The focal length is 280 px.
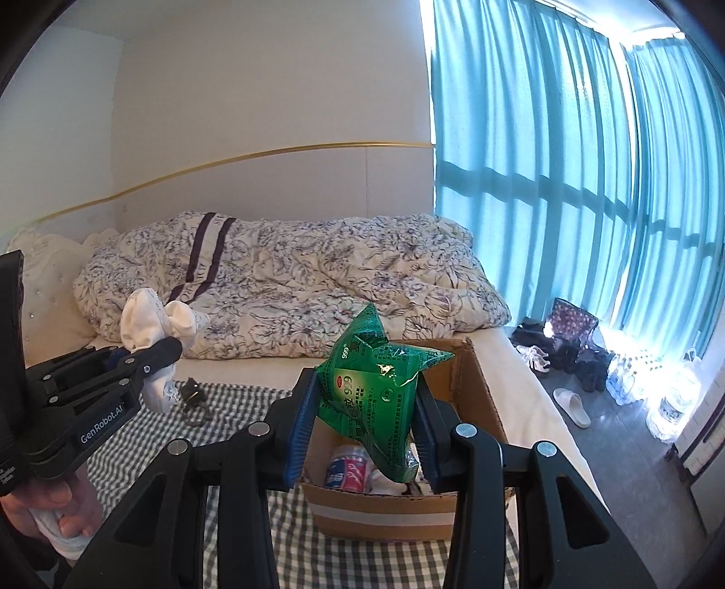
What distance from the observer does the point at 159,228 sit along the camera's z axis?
97.0 centimetres

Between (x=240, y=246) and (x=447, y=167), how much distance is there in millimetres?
1066

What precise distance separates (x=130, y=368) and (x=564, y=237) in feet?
6.460

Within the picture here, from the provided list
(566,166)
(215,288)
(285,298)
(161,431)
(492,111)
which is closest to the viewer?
(161,431)

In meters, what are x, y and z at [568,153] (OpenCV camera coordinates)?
(1.243, -0.908, 1.153)

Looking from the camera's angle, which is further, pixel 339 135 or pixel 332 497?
pixel 339 135

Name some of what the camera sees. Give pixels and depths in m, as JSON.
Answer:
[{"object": "green foil packet", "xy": [376, 390], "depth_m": 0.100}, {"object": "small bottle", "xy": [347, 469], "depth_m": 0.329}, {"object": "open box", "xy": [480, 385], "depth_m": 0.354}, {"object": "slipper", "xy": [573, 406], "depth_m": 1.065}]

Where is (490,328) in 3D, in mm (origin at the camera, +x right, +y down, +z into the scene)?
(356, 66, 721)

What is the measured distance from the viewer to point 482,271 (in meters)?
0.792

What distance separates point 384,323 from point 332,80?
120.7 cm

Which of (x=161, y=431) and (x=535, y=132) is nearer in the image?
(x=161, y=431)

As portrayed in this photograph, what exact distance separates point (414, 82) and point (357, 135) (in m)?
0.414

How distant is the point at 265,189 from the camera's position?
1267mm

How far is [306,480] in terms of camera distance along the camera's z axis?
0.788 ft

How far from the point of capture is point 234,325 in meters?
0.705

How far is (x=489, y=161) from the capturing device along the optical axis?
1243 millimetres

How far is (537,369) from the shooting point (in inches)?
53.60

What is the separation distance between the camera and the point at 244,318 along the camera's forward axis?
726mm
